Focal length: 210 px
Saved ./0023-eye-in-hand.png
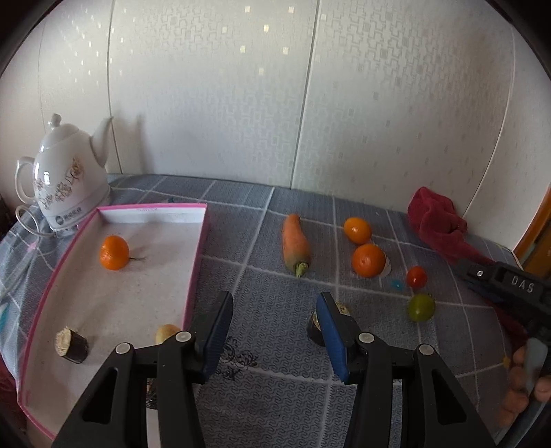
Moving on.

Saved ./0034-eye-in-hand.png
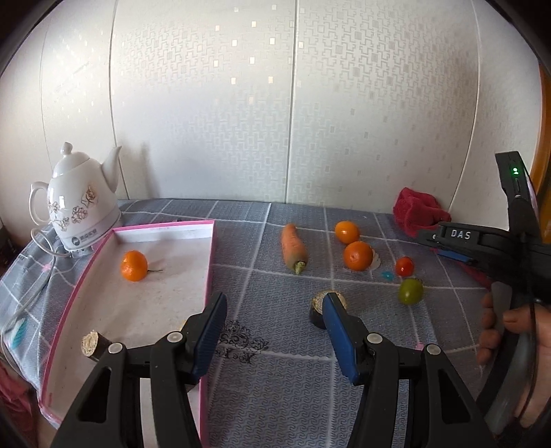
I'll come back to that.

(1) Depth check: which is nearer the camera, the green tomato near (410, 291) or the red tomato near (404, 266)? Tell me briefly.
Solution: Looks like the green tomato.
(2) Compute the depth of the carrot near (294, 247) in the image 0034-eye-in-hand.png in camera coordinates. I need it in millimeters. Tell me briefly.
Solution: Estimated at 263 mm.
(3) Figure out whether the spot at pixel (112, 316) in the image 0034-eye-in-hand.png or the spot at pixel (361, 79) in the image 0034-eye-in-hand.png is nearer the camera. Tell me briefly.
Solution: The spot at pixel (112, 316) in the image 0034-eye-in-hand.png.
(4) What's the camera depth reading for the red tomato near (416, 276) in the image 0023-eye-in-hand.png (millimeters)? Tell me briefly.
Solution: Somewhere near 214 mm.
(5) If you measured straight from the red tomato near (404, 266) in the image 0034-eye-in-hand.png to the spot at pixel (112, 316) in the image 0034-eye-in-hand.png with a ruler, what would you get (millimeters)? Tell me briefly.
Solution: roughly 382 mm
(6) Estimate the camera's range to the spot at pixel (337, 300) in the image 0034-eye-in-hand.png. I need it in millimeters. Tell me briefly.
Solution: 103 mm, roughly.
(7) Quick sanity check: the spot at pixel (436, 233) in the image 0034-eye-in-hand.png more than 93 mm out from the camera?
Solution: yes
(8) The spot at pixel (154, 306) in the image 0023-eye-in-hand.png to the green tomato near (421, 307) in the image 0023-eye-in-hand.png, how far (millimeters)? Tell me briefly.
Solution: Roughly 273 mm in a straight line.
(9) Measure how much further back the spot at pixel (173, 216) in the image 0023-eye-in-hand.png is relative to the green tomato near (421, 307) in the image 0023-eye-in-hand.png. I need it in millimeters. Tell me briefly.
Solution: By about 83 mm.
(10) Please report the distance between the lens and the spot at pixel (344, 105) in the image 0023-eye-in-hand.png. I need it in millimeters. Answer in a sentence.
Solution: The spot at pixel (344, 105) in the image 0023-eye-in-hand.png sits about 258 mm away.
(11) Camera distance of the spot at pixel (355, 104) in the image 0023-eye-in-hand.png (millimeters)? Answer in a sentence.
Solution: It's about 251 mm away.
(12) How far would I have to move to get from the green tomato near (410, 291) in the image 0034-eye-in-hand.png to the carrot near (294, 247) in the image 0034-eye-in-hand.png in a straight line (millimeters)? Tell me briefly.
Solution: Close to 158 mm.
